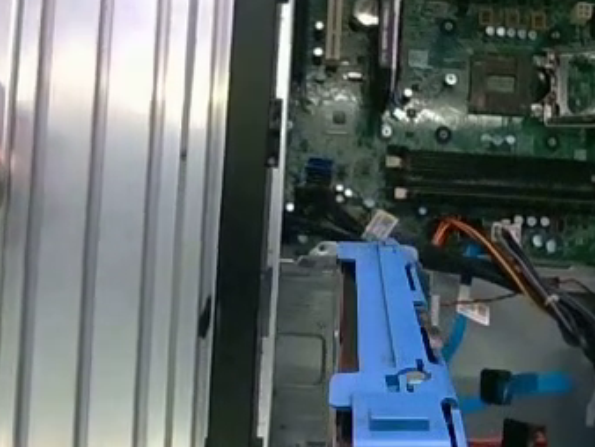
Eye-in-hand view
- Let me know the depth of point (449, 215). Give it in centimeters.
- 45.2 centimetres
- Less than 80 centimetres from the camera: is that where point (323, 284) is? True or false?
- true
- Need depth of point (122, 344) from the camera. Give it in centimeters.
- 48.1 centimetres
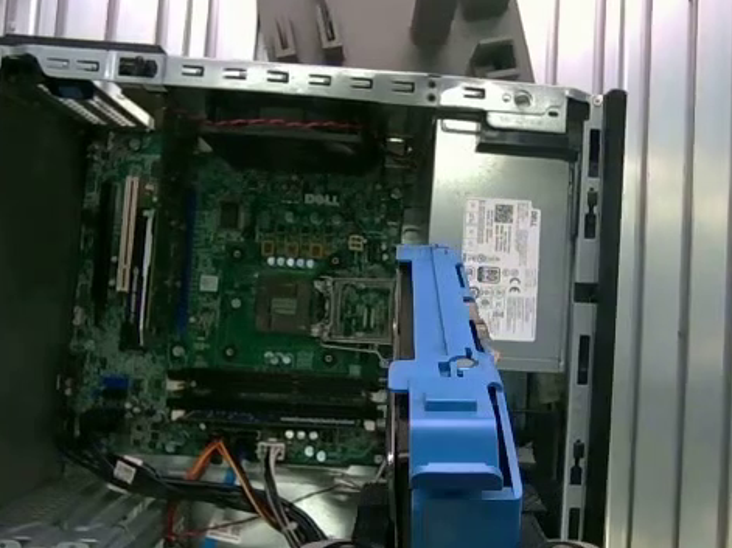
- Let me know the depth of point (389, 275). Give it in centimeters.
- 47.4 centimetres
- Less than 20 centimetres from the camera: is that where point (328, 429) is? True or false?
- false
- Need depth of point (36, 89) from the camera. Give it in centimeters.
- 37.1 centimetres
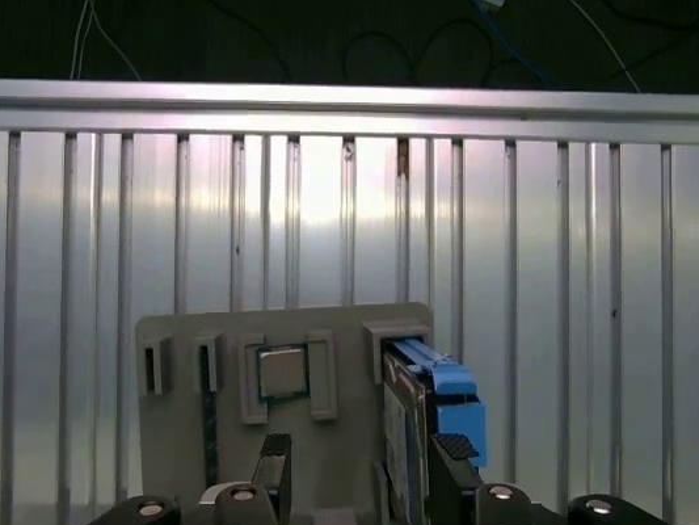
- Let me know the depth of point (17, 152). Give it in centimeters.
- 36.3 centimetres
- Less than 19 centimetres from the camera: is that where point (110, 345) is? True or false?
- false
- Need depth of point (37, 360) from the camera. Give it in centimeters.
- 35.9 centimetres
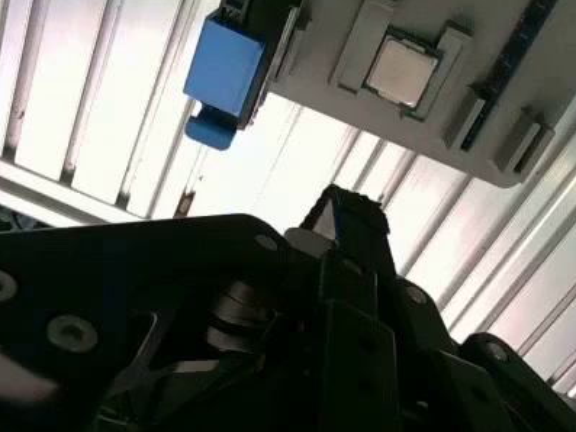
- Let me know the depth of point (449, 277). Give it in centimeters.
- 41.3 centimetres
- Less than 91 centimetres from the camera: is that where point (550, 170) is? True or false?
- true
- Need depth of point (140, 321) from the camera. Give it in centimeters.
- 9.4 centimetres
